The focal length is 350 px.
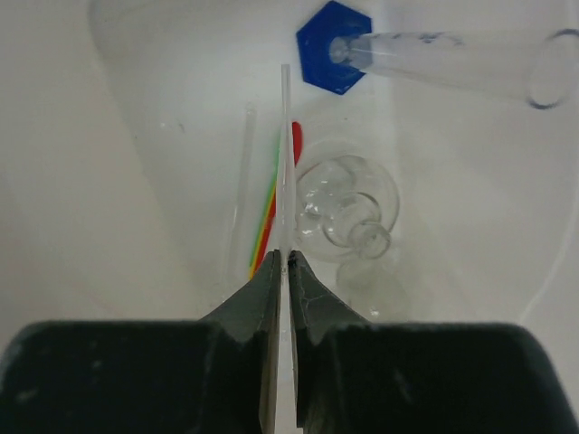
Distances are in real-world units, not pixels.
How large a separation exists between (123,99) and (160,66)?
0.103 feet

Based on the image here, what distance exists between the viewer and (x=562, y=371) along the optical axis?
50.2 centimetres

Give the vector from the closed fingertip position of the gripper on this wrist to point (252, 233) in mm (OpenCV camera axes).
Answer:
(-27, -4, 134)

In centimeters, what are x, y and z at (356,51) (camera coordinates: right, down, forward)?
(4.4, -10.8, 22.9)

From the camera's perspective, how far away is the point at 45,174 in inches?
9.08

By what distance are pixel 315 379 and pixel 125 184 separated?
0.756ft

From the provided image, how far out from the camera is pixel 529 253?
0.378m

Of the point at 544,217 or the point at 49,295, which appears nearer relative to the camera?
the point at 49,295

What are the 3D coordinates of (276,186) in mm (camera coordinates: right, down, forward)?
(-10, -24, 267)

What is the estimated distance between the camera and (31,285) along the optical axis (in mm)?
260

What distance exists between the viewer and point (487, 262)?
0.367 metres

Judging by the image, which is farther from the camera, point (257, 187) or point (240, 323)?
point (257, 187)

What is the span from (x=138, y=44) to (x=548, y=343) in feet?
1.872

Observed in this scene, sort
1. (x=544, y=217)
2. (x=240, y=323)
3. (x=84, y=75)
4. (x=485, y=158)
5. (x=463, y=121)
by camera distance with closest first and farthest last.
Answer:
(x=240, y=323) < (x=84, y=75) < (x=463, y=121) < (x=485, y=158) < (x=544, y=217)

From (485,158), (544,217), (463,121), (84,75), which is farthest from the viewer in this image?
(544,217)

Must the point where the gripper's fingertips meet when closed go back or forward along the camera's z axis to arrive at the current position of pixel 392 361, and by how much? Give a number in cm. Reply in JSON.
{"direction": "back", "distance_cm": 11.7}

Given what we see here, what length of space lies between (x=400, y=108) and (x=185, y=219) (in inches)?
7.20

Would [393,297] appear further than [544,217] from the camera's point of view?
No

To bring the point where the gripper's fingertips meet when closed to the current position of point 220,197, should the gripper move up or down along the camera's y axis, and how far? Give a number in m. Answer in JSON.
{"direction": "up", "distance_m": 0.032}

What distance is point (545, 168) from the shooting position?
1.092ft

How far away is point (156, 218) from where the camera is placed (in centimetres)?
26.0

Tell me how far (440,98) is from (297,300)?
0.801 ft

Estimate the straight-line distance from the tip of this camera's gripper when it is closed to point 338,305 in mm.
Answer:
62

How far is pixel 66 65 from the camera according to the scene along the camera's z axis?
8.19 inches

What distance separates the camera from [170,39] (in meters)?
0.214

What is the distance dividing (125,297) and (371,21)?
0.901 ft

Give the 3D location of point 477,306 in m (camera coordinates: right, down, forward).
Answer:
(0.211, 0.100, 0.394)
